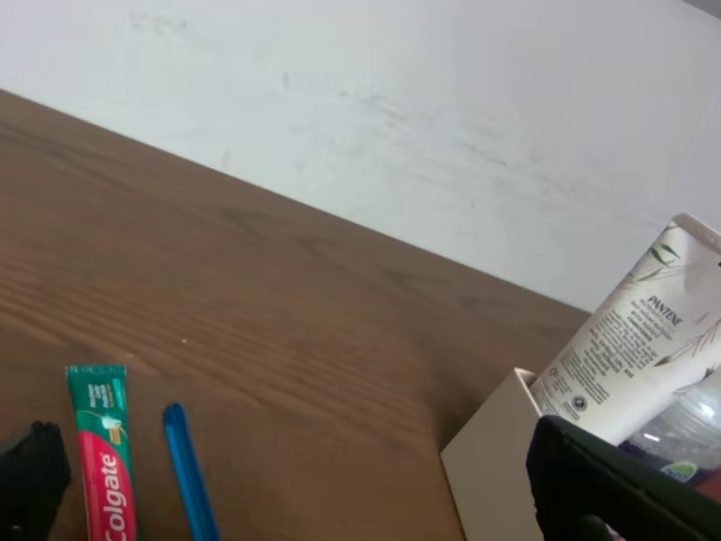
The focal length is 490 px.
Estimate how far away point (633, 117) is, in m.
0.545
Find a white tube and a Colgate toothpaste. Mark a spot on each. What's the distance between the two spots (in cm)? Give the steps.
White tube: pixel (678, 320), depth ≈ 23.0 cm
Colgate toothpaste: pixel (96, 382), depth ≈ 27.1 cm
Difference in the image plane ≈ 29.5 cm
Depth difference = 27.1 - 23.0 = 4.1 cm
Straight-line distance = √(difference in the image plane² + depth difference²) = √(29.5² + 4.1²) = 29.8 cm
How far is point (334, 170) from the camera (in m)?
0.591
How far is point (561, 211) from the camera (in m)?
0.607
